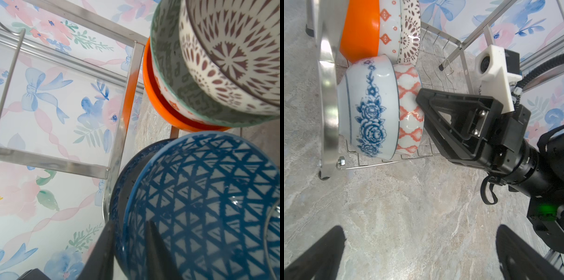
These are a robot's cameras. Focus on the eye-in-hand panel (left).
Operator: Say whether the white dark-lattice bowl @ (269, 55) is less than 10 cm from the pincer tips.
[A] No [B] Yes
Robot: [A]
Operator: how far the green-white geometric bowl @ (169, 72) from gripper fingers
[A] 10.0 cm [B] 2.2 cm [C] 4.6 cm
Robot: [A]
